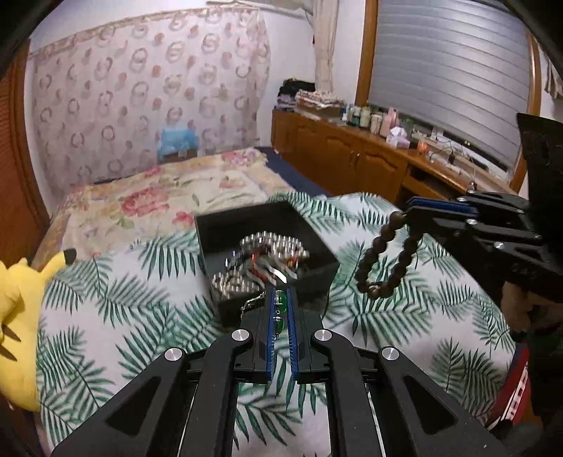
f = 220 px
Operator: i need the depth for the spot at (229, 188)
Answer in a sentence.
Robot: In this image, the depth of the spot at (229, 188) is roughly 101.6 cm.
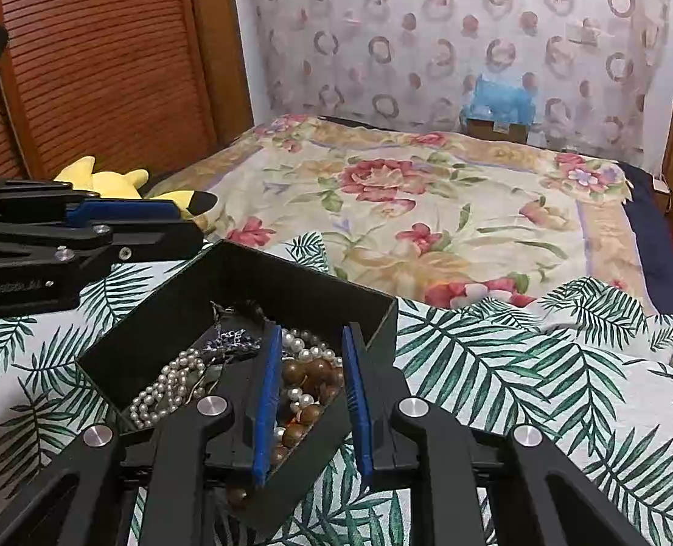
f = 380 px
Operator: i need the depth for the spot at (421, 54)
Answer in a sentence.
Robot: In this image, the depth of the spot at (421, 54) is roughly 166.6 cm.
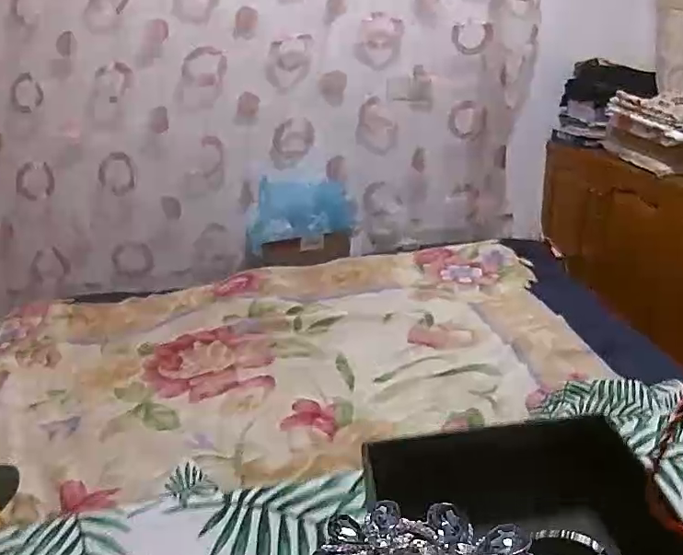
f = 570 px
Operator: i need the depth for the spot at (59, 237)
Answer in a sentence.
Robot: In this image, the depth of the spot at (59, 237) is roughly 193.1 cm.
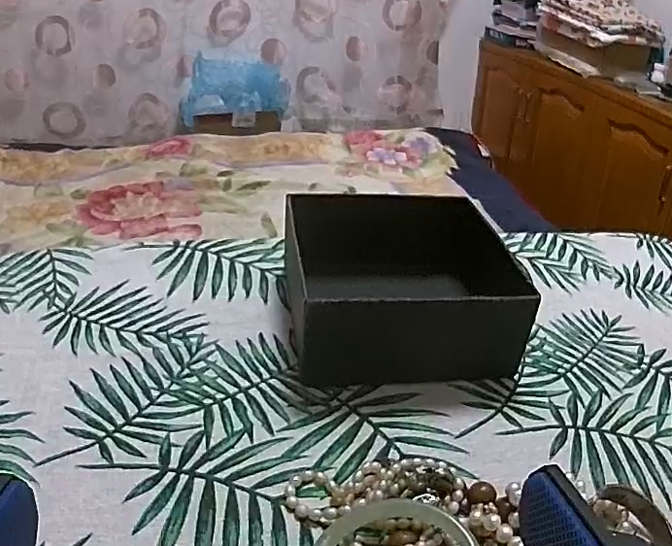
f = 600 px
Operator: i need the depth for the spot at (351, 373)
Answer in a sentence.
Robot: In this image, the depth of the spot at (351, 373) is roughly 31.6 cm.
